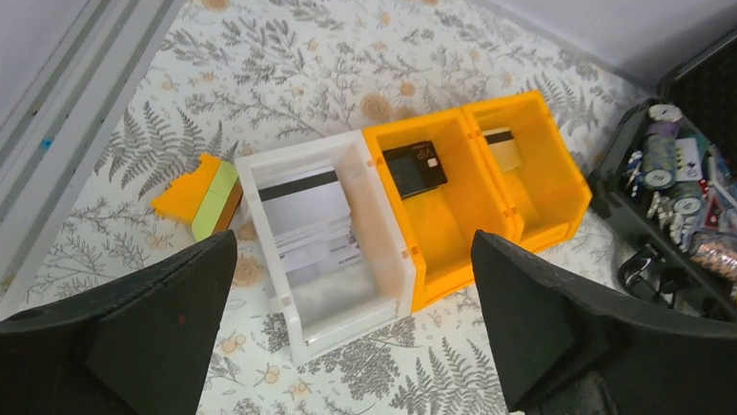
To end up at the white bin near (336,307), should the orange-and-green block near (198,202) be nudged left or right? right
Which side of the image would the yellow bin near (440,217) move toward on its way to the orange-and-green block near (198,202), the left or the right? left
